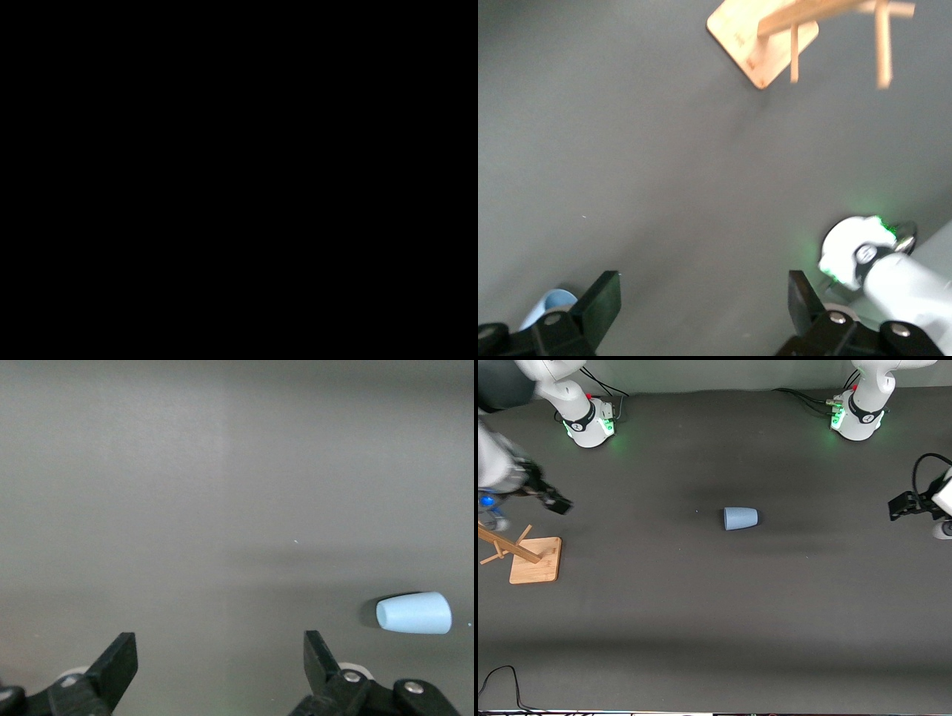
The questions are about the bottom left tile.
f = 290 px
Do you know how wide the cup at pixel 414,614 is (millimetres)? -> 74 millimetres
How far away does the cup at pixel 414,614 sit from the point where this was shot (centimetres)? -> 51.9 centimetres
